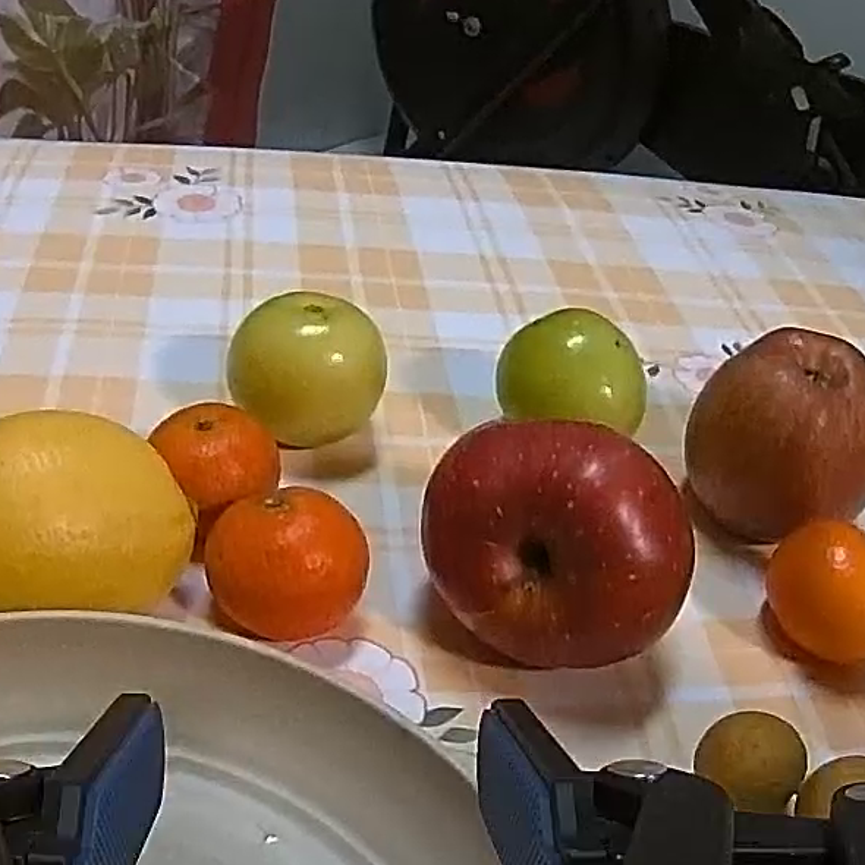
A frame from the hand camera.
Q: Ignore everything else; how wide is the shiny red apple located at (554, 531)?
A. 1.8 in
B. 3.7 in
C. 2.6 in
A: C.
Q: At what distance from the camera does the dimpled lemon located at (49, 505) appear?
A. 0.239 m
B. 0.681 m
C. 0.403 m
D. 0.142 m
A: A.
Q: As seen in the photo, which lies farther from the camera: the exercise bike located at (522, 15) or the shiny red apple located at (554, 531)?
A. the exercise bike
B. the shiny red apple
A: A.
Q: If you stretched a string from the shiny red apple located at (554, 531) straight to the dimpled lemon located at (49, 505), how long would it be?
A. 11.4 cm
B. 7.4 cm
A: A.
